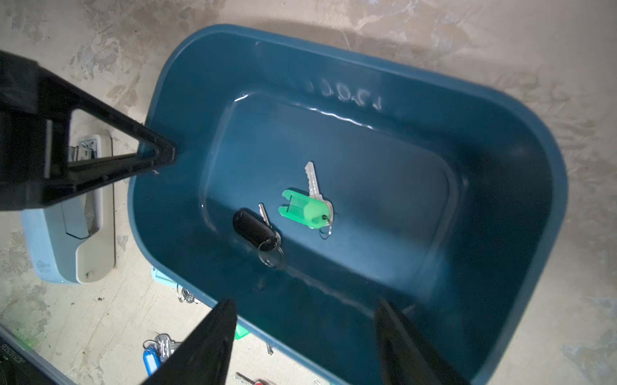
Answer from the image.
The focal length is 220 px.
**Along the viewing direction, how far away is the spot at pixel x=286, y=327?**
14.6 centimeters

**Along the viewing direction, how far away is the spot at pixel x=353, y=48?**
19.0 centimeters

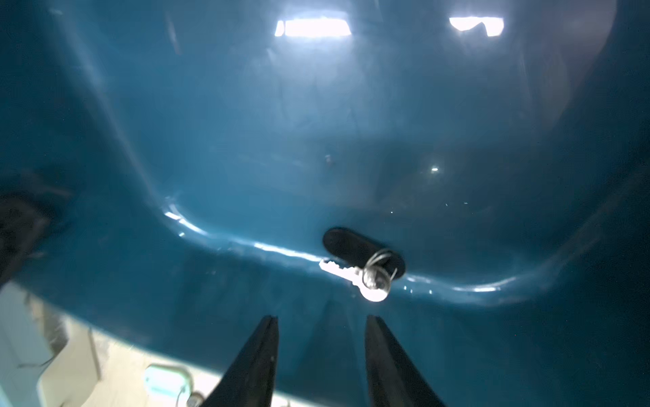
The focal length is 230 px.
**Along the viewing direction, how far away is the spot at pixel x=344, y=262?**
12.5 centimeters

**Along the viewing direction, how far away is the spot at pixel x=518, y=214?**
9.6 centimeters

